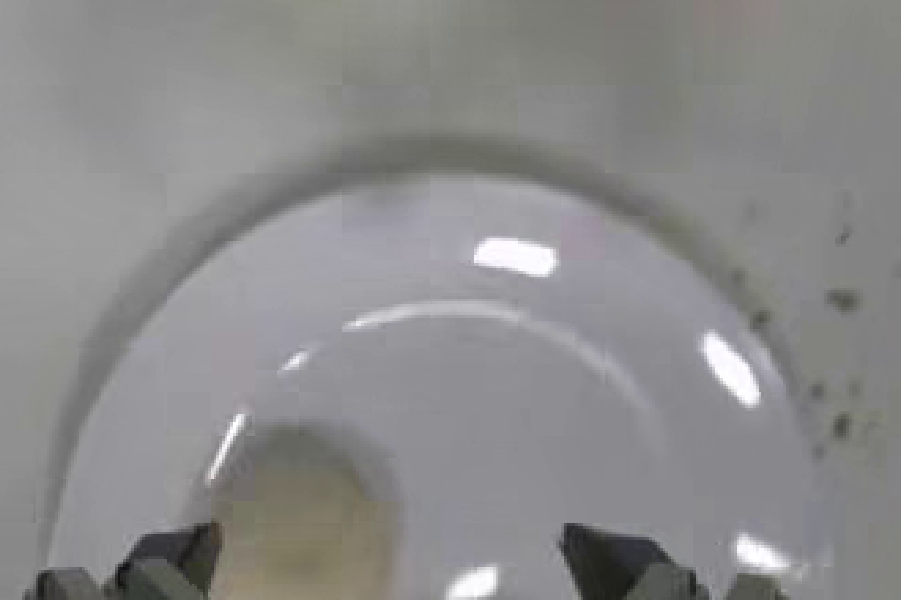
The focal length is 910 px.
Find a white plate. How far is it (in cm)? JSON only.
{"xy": [447, 321], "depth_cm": 37.0}
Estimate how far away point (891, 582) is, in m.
0.39
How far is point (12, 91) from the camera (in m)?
0.36
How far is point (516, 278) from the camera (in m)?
0.37
